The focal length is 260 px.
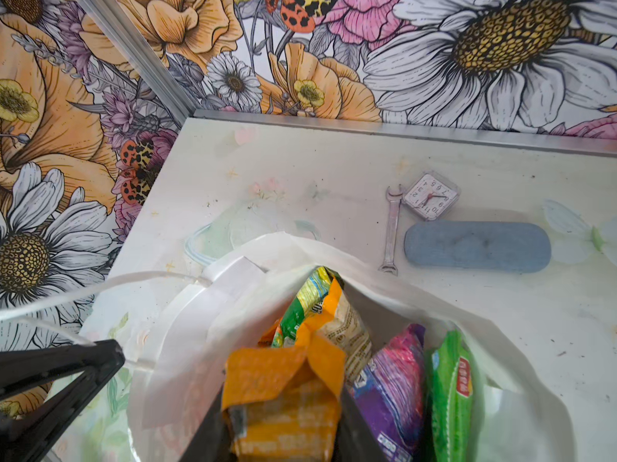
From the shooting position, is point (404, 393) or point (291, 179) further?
point (291, 179)

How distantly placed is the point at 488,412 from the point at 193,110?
0.765 meters

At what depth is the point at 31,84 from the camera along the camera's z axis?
15.56 inches

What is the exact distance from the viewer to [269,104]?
576 millimetres

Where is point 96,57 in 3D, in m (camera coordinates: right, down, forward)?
(-0.408, -0.313, 0.477)

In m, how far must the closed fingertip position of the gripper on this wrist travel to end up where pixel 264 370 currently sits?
0.034

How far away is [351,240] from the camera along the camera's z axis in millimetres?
431

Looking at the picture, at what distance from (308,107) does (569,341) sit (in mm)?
519

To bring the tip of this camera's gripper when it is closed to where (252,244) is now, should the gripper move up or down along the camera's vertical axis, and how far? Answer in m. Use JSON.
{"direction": "up", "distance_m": 0.047}

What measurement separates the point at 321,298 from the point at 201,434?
7.22 inches

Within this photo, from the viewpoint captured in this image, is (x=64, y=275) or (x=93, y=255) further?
(x=93, y=255)

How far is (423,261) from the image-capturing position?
0.370m

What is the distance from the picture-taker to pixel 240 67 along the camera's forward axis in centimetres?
51.5

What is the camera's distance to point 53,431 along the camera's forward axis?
0.119m

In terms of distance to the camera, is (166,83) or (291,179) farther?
(166,83)

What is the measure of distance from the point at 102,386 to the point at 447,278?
396 mm

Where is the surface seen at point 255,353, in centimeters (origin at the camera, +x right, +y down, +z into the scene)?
(-1.4, 3.1, 6.7)

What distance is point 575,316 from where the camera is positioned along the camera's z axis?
33.7cm

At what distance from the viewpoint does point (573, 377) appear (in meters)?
0.317

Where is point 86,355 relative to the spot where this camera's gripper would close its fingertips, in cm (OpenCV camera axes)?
(-11.0, 0.8, 3.5)

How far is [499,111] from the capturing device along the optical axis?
0.433 meters

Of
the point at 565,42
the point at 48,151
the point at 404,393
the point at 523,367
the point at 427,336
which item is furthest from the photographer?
the point at 48,151

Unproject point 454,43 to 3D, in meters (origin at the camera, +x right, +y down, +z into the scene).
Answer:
(0.184, -0.225, 0.369)

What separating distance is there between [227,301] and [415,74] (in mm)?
415

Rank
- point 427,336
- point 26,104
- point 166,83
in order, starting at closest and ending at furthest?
point 427,336 < point 26,104 < point 166,83

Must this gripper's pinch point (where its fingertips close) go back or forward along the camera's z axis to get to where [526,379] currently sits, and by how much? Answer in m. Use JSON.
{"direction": "forward", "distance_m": 0.038}

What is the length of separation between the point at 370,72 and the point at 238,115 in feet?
1.046
